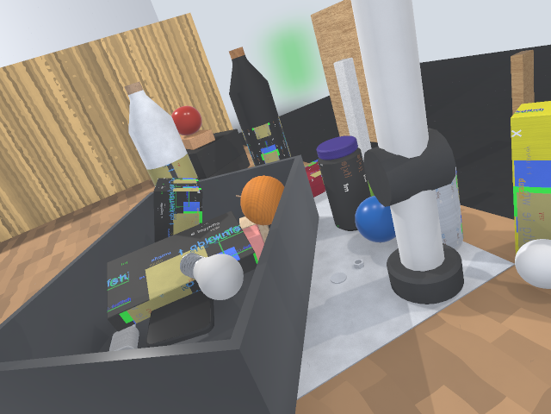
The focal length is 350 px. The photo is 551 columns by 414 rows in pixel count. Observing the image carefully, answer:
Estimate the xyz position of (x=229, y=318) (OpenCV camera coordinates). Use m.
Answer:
(-0.059, 0.144, 0.453)

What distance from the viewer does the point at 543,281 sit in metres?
0.33

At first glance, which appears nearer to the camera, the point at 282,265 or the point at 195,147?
the point at 282,265

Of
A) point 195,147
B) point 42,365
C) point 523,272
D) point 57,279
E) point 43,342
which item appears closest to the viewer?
point 42,365

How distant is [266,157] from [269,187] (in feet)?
0.87

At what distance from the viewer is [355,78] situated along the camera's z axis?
168.4 cm

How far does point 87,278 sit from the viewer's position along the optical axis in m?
0.48

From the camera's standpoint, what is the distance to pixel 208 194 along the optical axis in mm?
640

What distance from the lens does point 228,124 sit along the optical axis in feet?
4.62

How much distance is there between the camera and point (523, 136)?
0.34 meters

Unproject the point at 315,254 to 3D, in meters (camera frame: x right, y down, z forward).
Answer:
(0.060, 0.072, 0.528)

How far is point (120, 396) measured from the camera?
28.6 centimetres

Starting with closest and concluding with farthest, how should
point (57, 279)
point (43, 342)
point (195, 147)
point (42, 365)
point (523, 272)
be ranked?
point (42, 365) < point (523, 272) < point (43, 342) < point (57, 279) < point (195, 147)

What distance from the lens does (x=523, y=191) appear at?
36.0cm

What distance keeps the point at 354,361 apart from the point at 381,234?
0.605ft

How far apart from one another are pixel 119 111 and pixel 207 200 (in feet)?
2.59

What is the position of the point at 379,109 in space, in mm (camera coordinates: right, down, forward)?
(92, -86, 312)

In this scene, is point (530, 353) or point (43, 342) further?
point (43, 342)

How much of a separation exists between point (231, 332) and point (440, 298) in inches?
9.51

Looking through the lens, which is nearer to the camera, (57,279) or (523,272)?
(523,272)

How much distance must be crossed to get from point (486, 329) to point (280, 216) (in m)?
0.23

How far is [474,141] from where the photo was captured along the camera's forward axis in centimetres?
229.8

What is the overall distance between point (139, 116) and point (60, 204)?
77.4 centimetres
